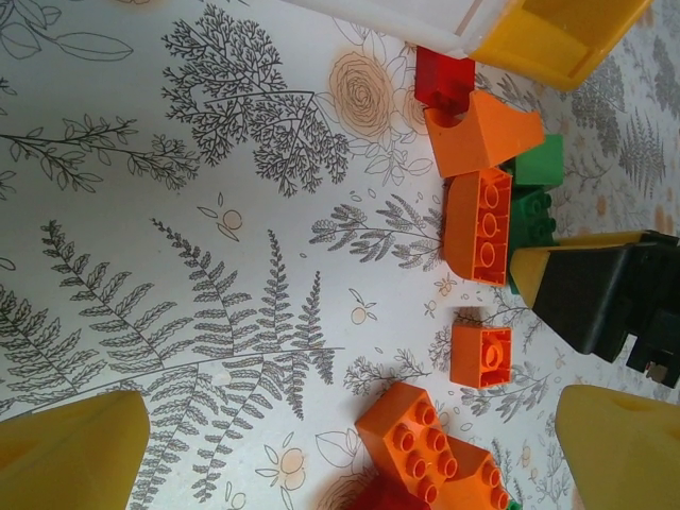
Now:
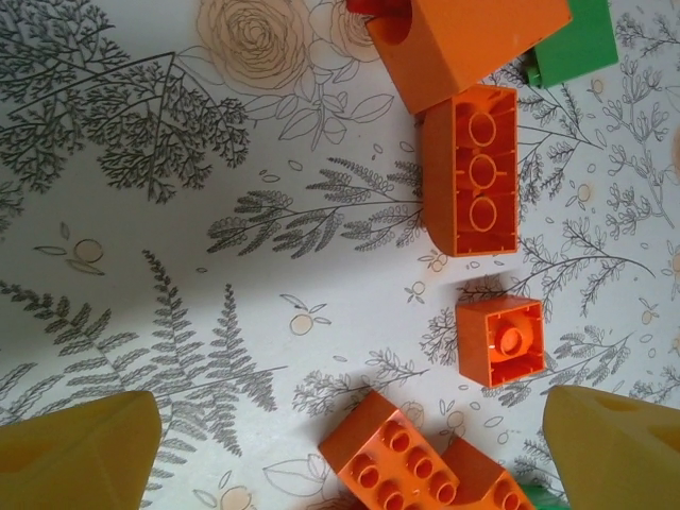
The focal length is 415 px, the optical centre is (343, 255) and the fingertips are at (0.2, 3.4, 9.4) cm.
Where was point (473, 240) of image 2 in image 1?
[481, 271]
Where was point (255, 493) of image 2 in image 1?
[306, 457]
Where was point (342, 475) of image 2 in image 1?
[386, 439]
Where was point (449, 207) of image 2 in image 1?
[470, 244]
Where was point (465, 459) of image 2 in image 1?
[457, 446]
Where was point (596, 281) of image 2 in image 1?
[532, 327]
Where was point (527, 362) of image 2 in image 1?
[499, 375]
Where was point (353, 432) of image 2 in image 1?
[390, 408]
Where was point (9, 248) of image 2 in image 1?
[180, 202]
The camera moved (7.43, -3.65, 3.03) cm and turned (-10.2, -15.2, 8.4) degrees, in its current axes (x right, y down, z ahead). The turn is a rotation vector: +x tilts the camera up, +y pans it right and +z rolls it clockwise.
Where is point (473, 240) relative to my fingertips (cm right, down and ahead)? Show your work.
In image 1: (481, 271)
Lens distortion: small
Corrected for the turn = (481, 271) rotated by (10.2, 15.2, -8.4) degrees = (617, 161)
Parallax in x = 617 - 473 = 144 px
Pixels from centre = 617 - 343 = 274 px
Depth = (focal length × move right - pixels from centre × move ahead) / parallax = (415 × 7.43 - 274 × 3.03) / 144 = (3083.45 - 830.22) / 144 = 2253.23 / 144 = 15.6 cm
Right of the camera = (x - centre x) × depth / focal length = (473 - 343) × 15.6 / 415 = 4.9 cm
Down from the camera = (y - centre y) × depth / focal length = (240 - 255) × 15.6 / 415 = -0.6 cm
From the fingertips = (right, down, depth) - fingertips = (4.9, -0.6, 15.6) - (0.2, 3.4, 9.4) = (4.7, -4.0, 6.2) cm
Would the fingertips close on that exact spot? no
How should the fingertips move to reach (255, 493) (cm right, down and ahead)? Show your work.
In image 1: (306, 457)
Lens distortion: small
Corrected for the turn = (306, 457) rotated by (10.2, 15.2, -8.4) degrees = (439, 370)
Parallax in x = 439 - 255 = 184 px
Pixels from centre = 439 - 343 = 96 px
Depth = (focal length × move right - pixels from centre × move ahead) / parallax = (415 × 7.43 - 96 × 3.03) / 184 = (3083.45 - 290.88) / 184 = 2792.57 / 184 = 15.2 cm
Right of the camera = (x - centre x) × depth / focal length = (255 - 343) × 15.2 / 415 = -3.2 cm
Down from the camera = (y - centre y) × depth / focal length = (493 - 255) × 15.2 / 415 = 8.7 cm
From the fingertips = (right, down, depth) - fingertips = (-3.2, 8.7, 15.2) - (0.2, 3.4, 9.4) = (-3.4, 5.3, 5.8) cm
Would the fingertips close on that exact spot? no
